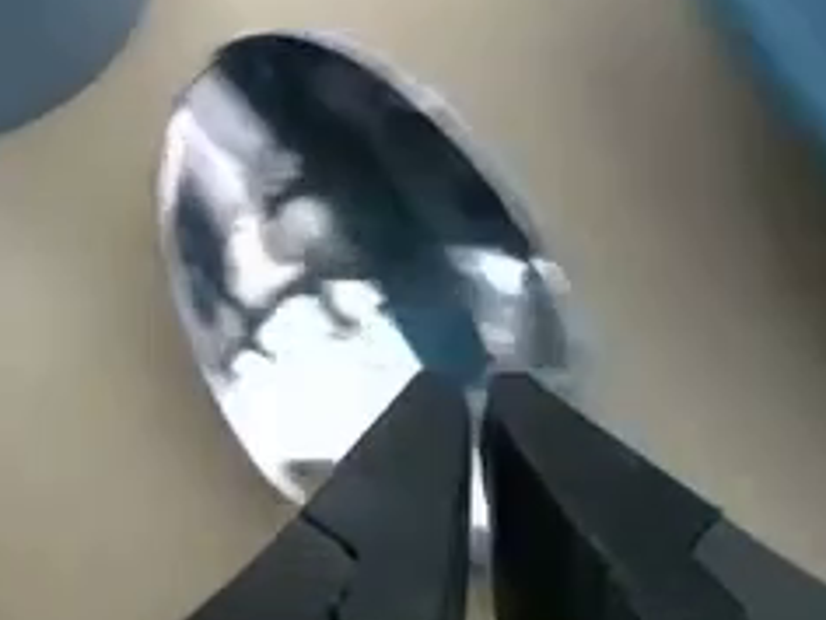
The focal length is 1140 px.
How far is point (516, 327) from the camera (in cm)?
13.0
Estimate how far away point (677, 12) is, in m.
0.16
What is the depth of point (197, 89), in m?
0.14
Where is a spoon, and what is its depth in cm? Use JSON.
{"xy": [365, 274], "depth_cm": 13.1}
